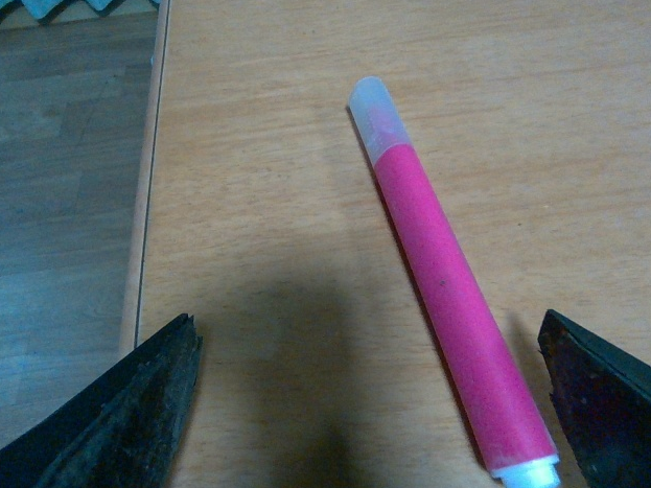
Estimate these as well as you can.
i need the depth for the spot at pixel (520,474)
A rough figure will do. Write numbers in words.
Nine centimetres.

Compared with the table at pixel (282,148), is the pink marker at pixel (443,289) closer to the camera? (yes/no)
Yes.

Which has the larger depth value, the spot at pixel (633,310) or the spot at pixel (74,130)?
The spot at pixel (74,130).

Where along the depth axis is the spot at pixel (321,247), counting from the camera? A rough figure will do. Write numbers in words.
Thirteen centimetres.

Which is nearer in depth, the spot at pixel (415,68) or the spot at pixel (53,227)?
The spot at pixel (415,68).

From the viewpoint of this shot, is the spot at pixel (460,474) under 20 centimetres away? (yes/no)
Yes.

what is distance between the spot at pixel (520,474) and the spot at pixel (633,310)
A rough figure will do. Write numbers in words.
Six centimetres.

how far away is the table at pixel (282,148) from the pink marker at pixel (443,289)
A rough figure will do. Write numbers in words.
Eight centimetres.

